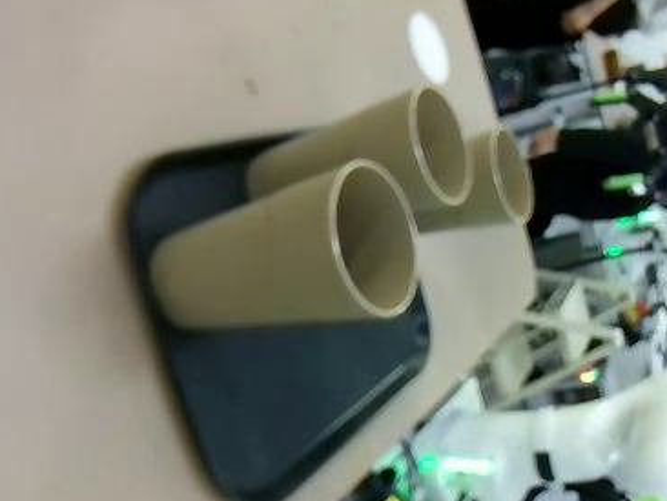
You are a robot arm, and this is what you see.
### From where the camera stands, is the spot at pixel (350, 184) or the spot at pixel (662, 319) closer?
spot at pixel (350, 184)

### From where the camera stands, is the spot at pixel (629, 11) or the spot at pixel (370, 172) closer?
spot at pixel (370, 172)

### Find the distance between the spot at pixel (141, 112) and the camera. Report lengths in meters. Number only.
0.447

